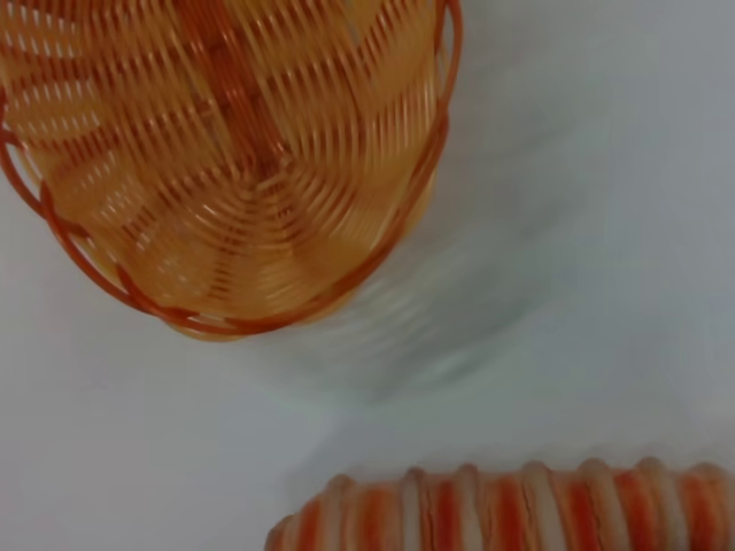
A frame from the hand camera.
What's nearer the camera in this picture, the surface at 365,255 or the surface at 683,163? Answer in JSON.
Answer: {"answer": "surface at 365,255"}
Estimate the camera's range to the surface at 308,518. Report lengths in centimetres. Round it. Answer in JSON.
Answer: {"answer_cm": 19}
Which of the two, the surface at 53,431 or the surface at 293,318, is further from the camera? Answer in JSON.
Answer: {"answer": "surface at 53,431"}
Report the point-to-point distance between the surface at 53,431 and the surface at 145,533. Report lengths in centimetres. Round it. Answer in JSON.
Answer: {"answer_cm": 4}
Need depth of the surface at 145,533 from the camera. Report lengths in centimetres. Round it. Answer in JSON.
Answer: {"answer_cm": 21}
